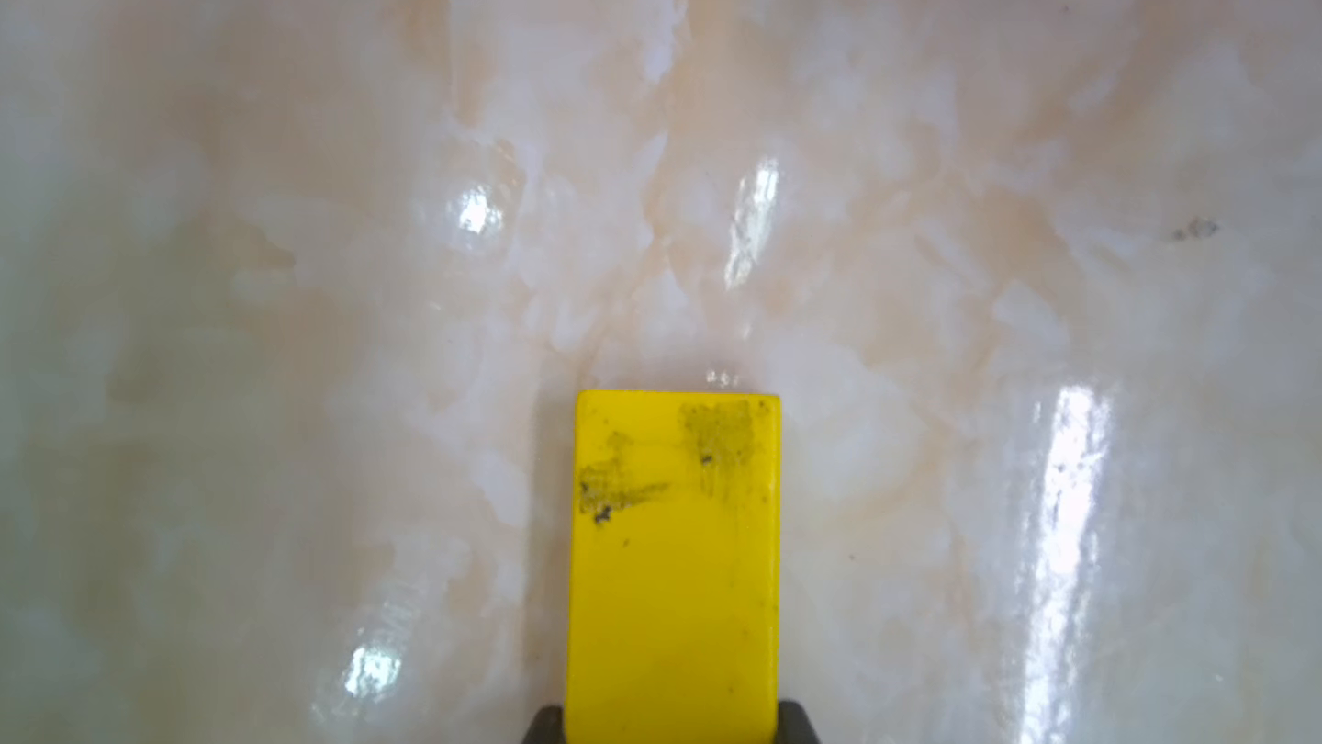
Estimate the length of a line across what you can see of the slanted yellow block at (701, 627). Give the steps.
Actual span ~ 2.9 cm
Opposite edges: (570, 625), (777, 629)
Apparent span = sqrt((777 - 570)**2 + (629 - 625)**2) = 207 px
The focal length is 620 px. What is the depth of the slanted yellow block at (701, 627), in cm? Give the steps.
Depth = focal length * actual span / apparent span = 620 * 2.9 / 207 = 8.7 cm
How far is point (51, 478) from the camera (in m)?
0.108
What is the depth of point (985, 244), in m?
0.103
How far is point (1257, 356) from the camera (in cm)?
10.0
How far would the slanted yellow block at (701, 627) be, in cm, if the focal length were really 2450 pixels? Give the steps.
Depth = focal length * actual span / apparent span = 2450 * 2.9 / 207 = 34.3 cm
